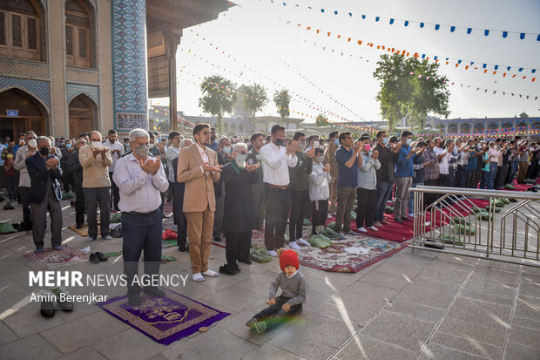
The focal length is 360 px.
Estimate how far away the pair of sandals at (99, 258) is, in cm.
517.2
